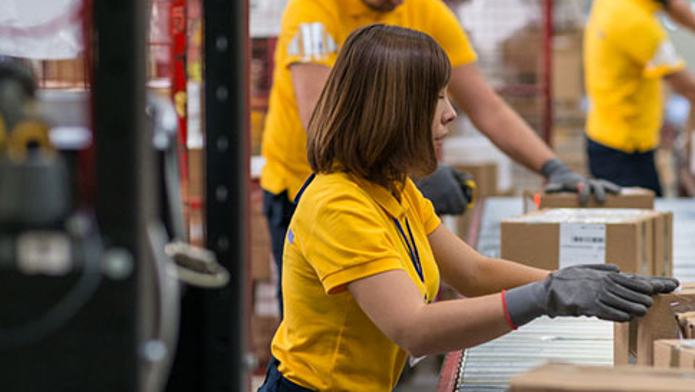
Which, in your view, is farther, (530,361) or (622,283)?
(530,361)

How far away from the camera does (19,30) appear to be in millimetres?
4141

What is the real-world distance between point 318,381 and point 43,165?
51.4 inches

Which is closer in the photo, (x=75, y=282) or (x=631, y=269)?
(x=75, y=282)

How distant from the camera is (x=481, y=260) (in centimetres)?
278

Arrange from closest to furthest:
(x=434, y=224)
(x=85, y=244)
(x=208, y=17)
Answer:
(x=85, y=244) → (x=208, y=17) → (x=434, y=224)

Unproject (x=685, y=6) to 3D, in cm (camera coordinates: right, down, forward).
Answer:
(181, -102, 654)

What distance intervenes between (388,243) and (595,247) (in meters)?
1.03

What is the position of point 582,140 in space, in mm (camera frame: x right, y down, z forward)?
(2044, -489, 10658)

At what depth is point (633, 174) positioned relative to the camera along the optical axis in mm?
5952

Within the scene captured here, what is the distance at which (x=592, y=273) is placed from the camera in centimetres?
229

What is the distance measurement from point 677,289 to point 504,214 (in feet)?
10.2

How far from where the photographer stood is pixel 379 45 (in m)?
2.39

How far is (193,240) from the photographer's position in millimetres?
5957

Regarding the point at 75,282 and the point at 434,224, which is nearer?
the point at 75,282

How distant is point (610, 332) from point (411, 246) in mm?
753

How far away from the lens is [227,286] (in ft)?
5.33

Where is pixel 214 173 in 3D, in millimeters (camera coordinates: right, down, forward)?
(-173, -30, 1630)

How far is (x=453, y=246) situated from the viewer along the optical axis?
2.79m

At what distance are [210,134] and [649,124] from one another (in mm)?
4587

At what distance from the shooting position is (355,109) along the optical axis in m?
2.42

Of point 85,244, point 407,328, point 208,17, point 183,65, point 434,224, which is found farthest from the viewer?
point 183,65

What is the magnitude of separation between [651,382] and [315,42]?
8.00 ft
